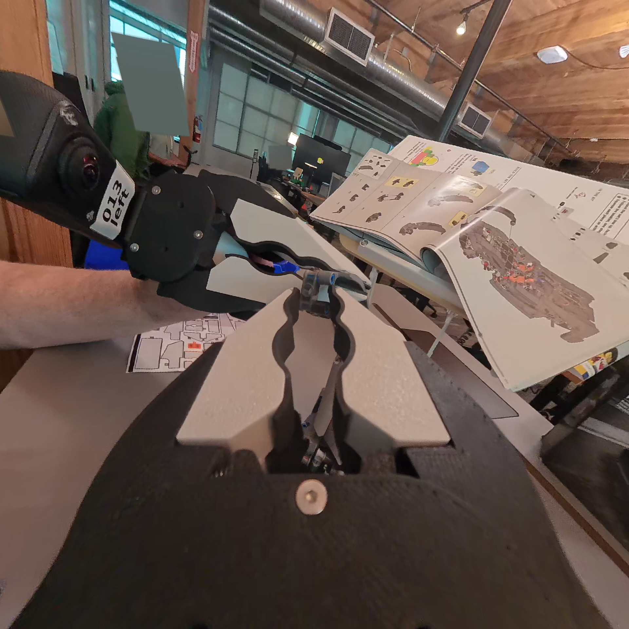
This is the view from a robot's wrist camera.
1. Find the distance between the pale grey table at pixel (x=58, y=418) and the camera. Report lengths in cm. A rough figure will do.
23 centimeters
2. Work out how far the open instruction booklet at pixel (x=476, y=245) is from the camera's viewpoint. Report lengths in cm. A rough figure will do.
34 centimeters
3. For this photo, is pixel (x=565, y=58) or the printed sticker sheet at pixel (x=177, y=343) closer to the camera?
the printed sticker sheet at pixel (x=177, y=343)
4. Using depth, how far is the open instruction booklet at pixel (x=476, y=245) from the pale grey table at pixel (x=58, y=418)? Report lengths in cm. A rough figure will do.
48 centimeters
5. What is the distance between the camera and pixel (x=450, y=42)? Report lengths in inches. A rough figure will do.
154 inches
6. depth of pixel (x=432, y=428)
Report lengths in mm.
66 millimeters
